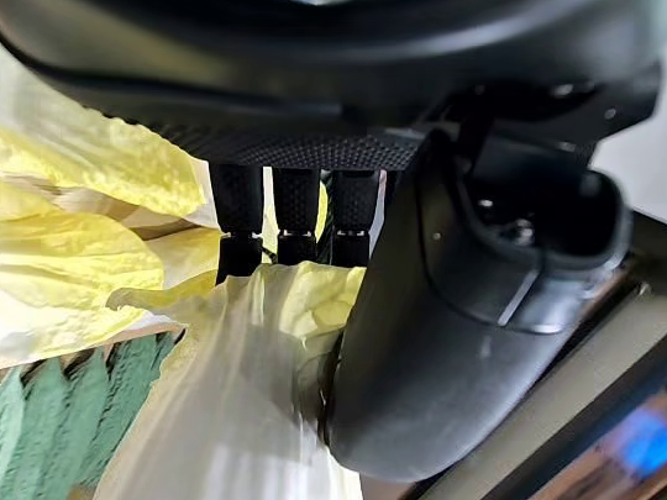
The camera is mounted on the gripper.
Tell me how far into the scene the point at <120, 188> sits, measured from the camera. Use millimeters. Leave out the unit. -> 227
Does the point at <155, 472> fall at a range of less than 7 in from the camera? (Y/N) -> Y
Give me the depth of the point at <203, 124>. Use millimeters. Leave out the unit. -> 64
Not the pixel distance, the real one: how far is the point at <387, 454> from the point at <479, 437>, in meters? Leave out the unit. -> 0.020
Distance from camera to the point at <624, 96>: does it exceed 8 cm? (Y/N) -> N
